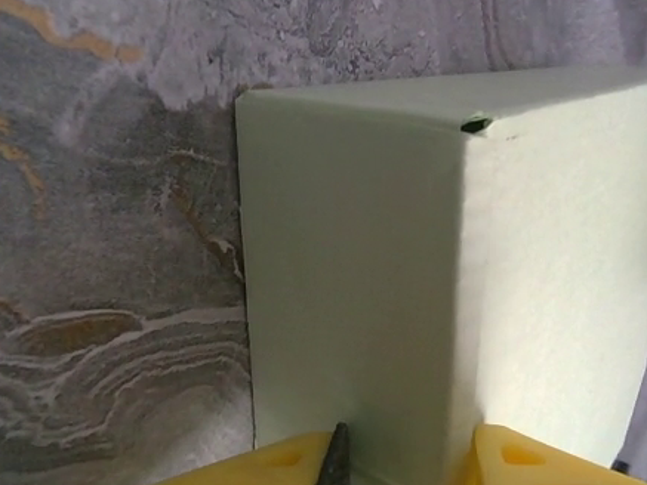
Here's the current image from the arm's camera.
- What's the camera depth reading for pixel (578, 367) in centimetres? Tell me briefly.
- 12.4 cm or so.
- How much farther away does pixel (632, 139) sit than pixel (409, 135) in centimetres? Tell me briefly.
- 4.9 cm behind.
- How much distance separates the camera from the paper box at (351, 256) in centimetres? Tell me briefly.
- Roughly 7.9 cm from the viewpoint.
